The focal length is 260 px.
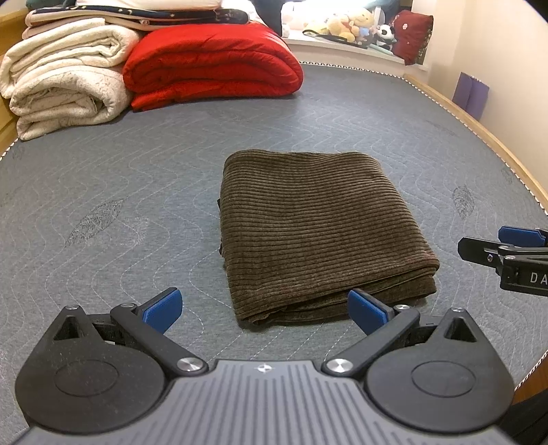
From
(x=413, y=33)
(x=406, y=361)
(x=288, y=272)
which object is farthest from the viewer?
(x=413, y=33)

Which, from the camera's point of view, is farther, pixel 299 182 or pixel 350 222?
pixel 299 182

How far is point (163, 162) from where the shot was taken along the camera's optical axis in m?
0.51

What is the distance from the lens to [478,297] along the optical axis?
319 millimetres

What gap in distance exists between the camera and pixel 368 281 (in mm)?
278

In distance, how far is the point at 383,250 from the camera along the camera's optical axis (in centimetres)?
30.8

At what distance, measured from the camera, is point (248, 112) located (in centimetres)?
69.7

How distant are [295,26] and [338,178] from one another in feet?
5.45

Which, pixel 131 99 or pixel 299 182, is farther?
pixel 131 99

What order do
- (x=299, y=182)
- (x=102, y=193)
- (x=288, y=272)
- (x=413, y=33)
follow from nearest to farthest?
1. (x=288, y=272)
2. (x=299, y=182)
3. (x=102, y=193)
4. (x=413, y=33)

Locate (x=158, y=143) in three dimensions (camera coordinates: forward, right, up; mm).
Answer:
(572, -275, 212)

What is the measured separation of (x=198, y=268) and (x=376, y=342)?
311 mm

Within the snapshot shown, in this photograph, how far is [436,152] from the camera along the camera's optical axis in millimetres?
629

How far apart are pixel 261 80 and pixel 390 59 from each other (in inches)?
41.05

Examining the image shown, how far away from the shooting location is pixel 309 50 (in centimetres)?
113.6

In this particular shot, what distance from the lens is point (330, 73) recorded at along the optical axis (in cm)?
108.9

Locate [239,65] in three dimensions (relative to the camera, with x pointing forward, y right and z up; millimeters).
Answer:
(666, -86, 497)

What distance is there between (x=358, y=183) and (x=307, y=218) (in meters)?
0.11

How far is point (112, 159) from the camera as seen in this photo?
0.53 m

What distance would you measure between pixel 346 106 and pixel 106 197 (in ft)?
2.52

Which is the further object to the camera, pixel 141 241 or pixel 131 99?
pixel 131 99

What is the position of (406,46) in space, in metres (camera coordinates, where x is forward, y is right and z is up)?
(1.110, 0.862, 1.131)

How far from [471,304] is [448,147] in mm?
601
